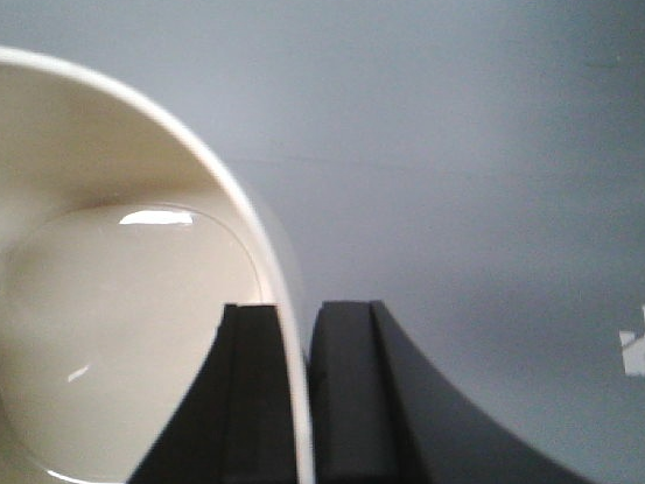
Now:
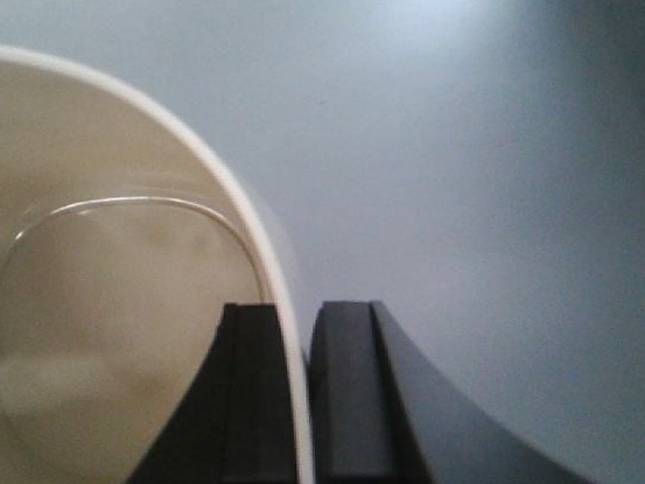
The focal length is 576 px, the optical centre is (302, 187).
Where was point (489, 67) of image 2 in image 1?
[487, 70]
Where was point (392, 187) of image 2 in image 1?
[392, 189]
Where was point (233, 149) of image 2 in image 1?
[235, 152]
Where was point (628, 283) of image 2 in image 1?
[624, 284]
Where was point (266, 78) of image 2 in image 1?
[267, 81]
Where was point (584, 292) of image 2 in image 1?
[581, 293]
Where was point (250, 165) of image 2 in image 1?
[251, 167]
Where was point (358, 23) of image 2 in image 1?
[358, 27]
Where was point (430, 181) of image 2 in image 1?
[430, 183]
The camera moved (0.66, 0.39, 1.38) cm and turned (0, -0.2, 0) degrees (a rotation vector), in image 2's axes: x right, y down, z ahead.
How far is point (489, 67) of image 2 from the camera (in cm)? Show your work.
Same point in image 1: (487, 70)
Lens distortion: small
Corrected for the turn = (487, 70) rotated by (0, 0.2, 0) degrees = (489, 70)
Parallax in y = 70 − 67 = 3 px, too small to triangulate
Estimated depth ≈ 125.5 cm
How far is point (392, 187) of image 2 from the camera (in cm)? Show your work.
Same point in image 1: (392, 189)
Lens distortion: small
Corrected for the turn = (392, 189) rotated by (0, 0.2, 0) degrees = (394, 189)
Parallax in x = 394 − 392 = 2 px, too small to triangulate
Estimated depth ≈ 115.4 cm
